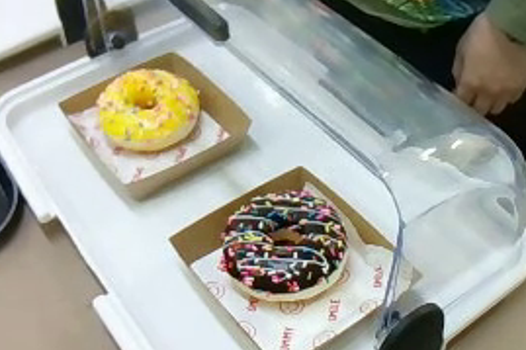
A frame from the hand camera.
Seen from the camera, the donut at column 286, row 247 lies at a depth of 51 cm.
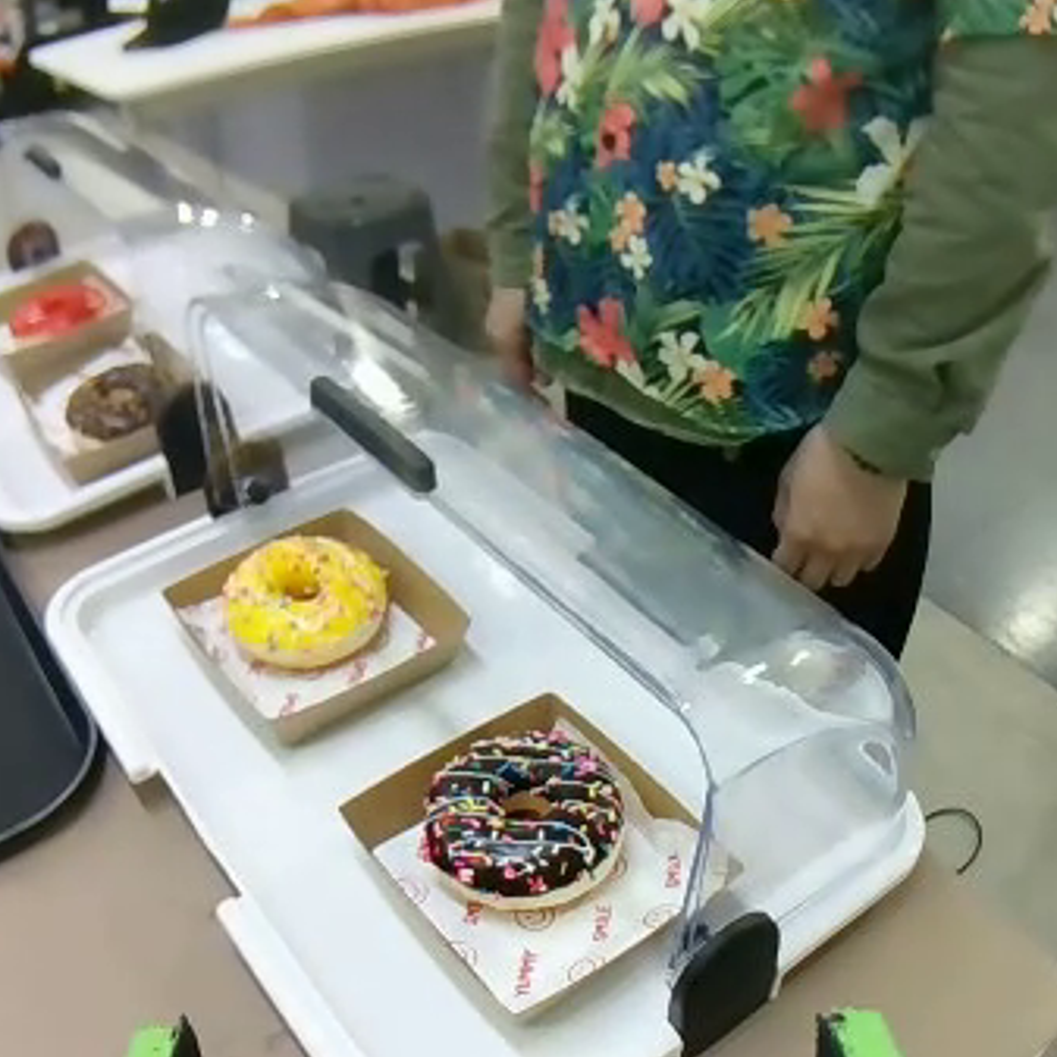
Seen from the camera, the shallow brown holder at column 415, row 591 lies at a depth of 64 cm.
